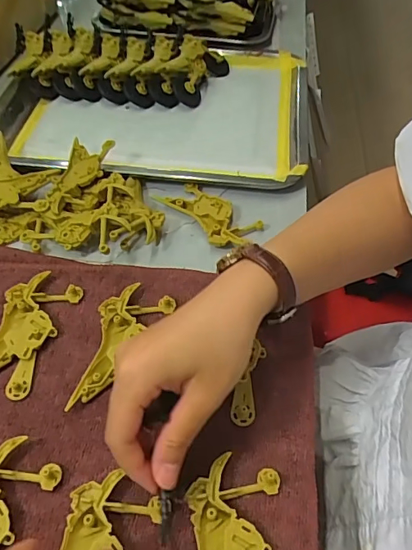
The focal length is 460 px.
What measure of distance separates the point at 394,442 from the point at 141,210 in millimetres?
266

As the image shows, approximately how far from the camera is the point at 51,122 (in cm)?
52.3

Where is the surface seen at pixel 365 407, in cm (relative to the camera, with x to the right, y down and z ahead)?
(12.4, 10.3, 35.7)

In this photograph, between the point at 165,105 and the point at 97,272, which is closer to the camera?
the point at 97,272

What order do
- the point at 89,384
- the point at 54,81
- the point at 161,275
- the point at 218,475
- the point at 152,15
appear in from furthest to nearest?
the point at 152,15, the point at 54,81, the point at 161,275, the point at 89,384, the point at 218,475

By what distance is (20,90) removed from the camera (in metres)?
0.523

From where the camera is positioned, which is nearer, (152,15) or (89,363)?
(89,363)

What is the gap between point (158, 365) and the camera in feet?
0.791

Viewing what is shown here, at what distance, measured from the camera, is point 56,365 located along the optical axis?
0.336 m

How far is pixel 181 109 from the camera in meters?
0.528

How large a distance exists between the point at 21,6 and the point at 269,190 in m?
0.410

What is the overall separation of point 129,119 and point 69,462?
0.371 meters

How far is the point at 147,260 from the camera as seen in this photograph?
15.90 inches

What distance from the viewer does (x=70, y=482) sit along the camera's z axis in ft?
0.948

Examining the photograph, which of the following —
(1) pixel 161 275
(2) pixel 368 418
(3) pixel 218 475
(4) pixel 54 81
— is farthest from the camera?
(4) pixel 54 81

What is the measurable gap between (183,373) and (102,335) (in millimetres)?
118

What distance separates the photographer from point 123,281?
382 millimetres

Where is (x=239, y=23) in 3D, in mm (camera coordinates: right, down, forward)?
(43, -323, 582)

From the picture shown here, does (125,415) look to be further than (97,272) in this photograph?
No

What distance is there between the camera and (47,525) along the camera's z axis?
0.271 meters

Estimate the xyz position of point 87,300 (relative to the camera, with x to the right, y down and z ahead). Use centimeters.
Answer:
(-9.5, 2.1, 36.9)

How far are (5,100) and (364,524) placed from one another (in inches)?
20.94

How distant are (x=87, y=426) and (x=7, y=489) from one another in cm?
5.8
